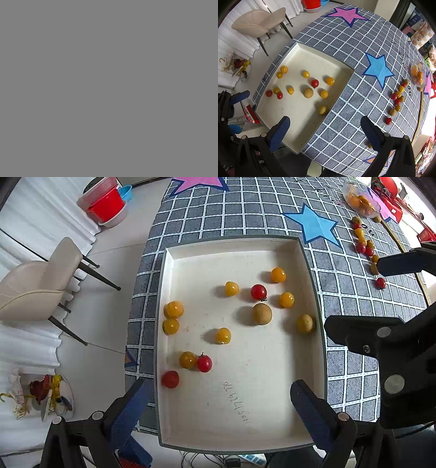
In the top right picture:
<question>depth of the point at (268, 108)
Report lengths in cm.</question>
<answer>Roughly 23.7 cm.</answer>
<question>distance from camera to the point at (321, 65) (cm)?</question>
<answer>Roughly 24.1 cm.</answer>
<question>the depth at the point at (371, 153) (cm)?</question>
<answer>Roughly 19.3 cm.</answer>
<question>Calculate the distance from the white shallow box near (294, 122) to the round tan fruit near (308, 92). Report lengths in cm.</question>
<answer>Roughly 10.2 cm.</answer>
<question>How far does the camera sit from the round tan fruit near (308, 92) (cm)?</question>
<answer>Roughly 21.0 cm.</answer>
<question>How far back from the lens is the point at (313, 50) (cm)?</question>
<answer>Roughly 23.3 cm.</answer>
